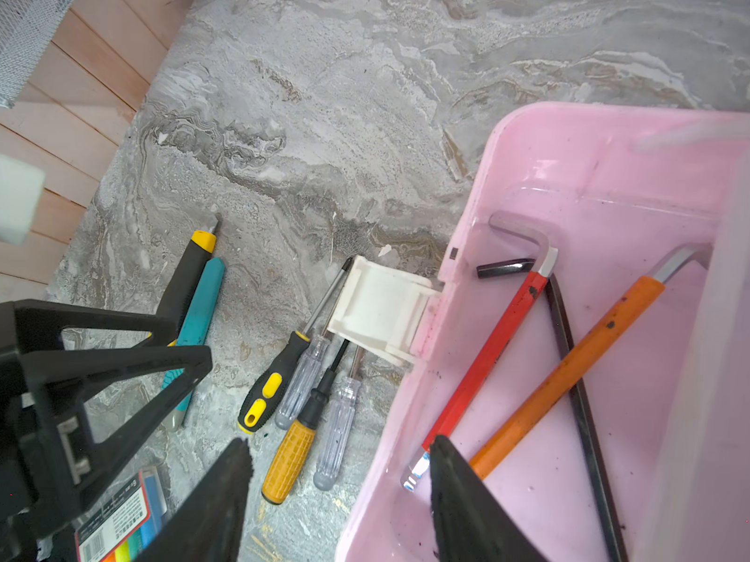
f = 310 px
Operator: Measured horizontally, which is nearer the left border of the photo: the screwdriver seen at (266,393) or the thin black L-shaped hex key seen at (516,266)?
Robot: The screwdriver.
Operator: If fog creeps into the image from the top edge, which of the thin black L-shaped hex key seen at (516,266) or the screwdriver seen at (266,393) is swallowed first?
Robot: The thin black L-shaped hex key.
